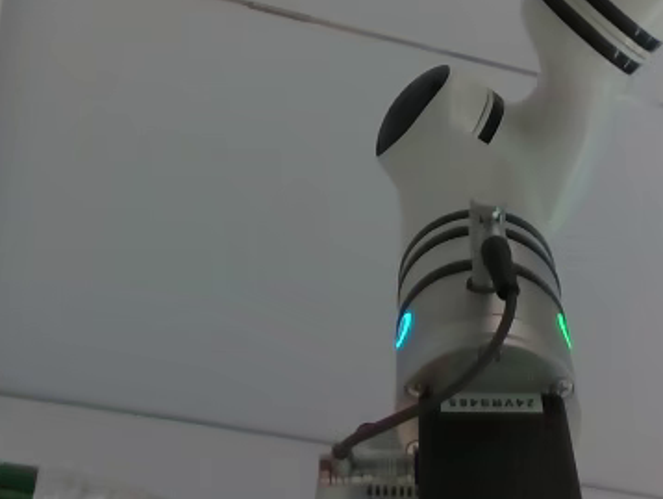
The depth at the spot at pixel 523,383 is 396mm.
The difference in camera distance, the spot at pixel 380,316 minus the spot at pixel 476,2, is 123mm.
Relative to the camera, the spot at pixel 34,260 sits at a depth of 875mm.
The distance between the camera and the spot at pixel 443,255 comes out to 455mm.
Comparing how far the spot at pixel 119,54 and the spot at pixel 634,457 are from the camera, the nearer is the spot at pixel 119,54.
